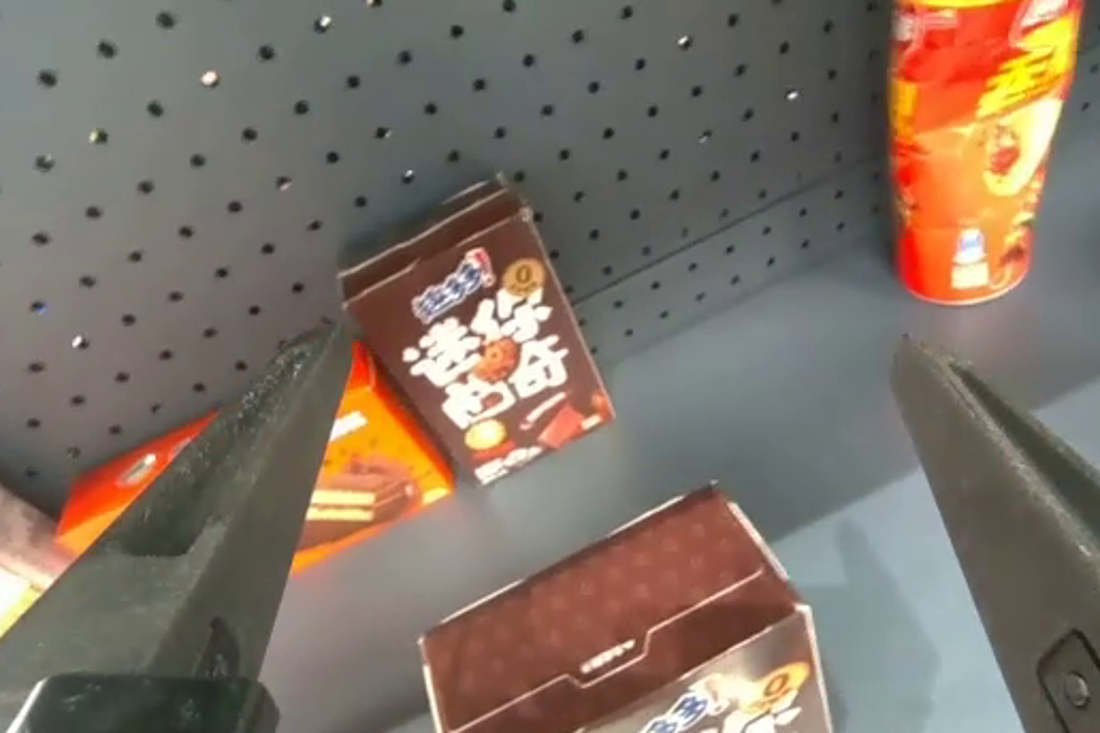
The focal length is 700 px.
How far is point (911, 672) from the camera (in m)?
0.280
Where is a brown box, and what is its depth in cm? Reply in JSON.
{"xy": [459, 305], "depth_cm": 32.9}
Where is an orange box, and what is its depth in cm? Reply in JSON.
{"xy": [382, 471], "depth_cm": 37.8}
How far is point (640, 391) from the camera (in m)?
0.424
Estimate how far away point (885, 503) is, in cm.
33.0
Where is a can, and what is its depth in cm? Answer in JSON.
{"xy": [983, 52], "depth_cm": 29.2}
